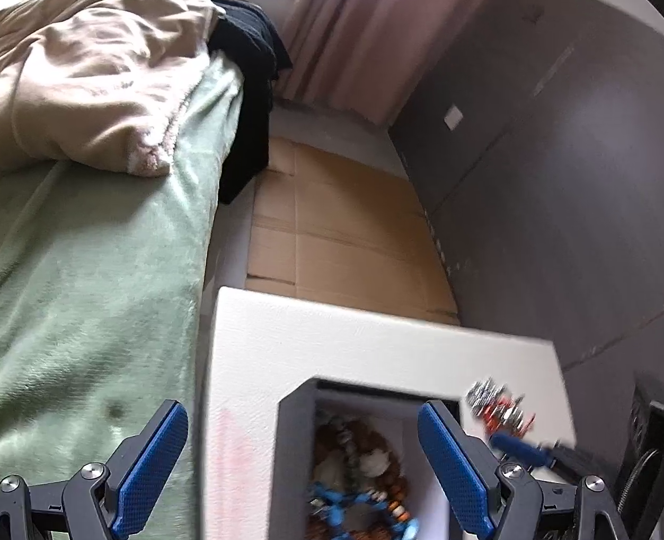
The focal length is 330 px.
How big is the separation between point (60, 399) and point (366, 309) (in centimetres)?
77.9

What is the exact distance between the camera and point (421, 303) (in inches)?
38.40

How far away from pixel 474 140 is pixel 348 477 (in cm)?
119.9

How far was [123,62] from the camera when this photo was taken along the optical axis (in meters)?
0.273

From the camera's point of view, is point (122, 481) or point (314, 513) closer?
point (122, 481)

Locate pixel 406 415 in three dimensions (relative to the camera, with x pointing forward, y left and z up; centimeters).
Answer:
(20.0, -5.2, -9.6)

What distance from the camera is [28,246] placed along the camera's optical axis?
0.543ft

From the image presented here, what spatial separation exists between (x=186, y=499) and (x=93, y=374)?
0.308 ft

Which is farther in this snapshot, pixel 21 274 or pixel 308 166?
pixel 308 166

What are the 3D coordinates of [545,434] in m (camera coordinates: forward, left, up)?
(0.286, -0.257, -0.178)

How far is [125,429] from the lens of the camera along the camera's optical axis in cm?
14.2

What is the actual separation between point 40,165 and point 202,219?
17.4cm

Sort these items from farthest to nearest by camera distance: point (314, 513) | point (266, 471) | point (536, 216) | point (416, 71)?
point (416, 71) → point (536, 216) → point (266, 471) → point (314, 513)

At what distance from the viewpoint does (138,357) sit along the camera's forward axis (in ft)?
0.555

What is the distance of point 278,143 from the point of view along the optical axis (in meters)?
1.179

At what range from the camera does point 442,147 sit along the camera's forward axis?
123.3 centimetres

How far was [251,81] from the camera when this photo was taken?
1.938 feet

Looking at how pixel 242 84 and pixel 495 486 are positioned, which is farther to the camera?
pixel 242 84

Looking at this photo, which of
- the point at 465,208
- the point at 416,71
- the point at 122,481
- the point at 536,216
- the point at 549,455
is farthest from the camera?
the point at 416,71

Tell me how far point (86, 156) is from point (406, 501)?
0.366 m

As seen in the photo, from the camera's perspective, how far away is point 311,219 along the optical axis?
98.8 centimetres

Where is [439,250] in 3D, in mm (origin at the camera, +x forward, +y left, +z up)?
(1167, -399, 78)

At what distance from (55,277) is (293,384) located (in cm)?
18.8
